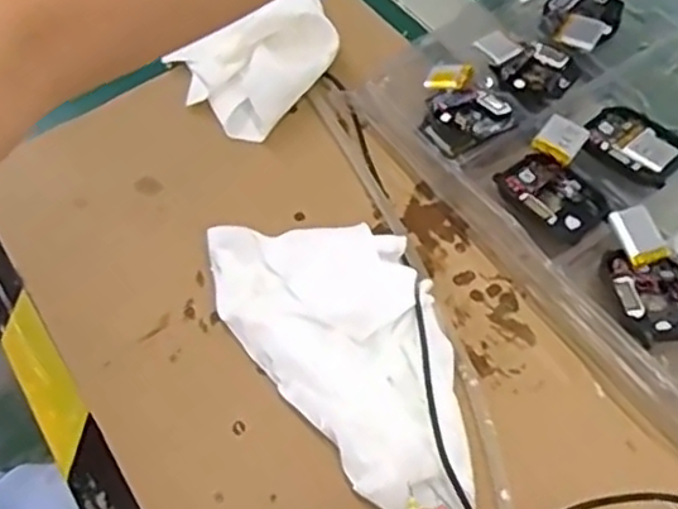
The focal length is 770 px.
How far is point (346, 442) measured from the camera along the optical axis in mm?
329

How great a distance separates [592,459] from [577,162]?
0.147 meters

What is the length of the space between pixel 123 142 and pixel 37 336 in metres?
0.123

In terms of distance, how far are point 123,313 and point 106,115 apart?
5.28 inches

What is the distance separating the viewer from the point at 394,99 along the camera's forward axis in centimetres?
42.0

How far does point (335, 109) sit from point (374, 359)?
15.8 centimetres

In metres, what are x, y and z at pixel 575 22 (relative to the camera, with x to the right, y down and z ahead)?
(0.136, -0.134, 0.442)

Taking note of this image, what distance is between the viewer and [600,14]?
0.450 metres

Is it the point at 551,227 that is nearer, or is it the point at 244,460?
the point at 244,460

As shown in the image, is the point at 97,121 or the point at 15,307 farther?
the point at 97,121

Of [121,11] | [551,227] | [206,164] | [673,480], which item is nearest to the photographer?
[121,11]

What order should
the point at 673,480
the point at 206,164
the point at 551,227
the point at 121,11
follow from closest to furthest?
the point at 121,11 < the point at 673,480 < the point at 551,227 < the point at 206,164

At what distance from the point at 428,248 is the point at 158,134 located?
0.545 ft

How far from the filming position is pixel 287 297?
35.8cm

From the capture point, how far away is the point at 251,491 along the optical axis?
0.335m

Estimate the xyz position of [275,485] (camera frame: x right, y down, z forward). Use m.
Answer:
(-0.027, 0.097, 0.335)

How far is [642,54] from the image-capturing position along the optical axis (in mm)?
437

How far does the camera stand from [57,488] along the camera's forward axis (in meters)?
0.570

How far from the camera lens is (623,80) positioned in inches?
16.91

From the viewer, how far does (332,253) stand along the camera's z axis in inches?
14.44

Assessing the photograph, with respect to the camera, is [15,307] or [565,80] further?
[565,80]

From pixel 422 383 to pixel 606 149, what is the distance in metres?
0.166

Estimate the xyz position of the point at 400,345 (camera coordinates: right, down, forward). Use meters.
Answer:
(0.027, 0.039, 0.346)
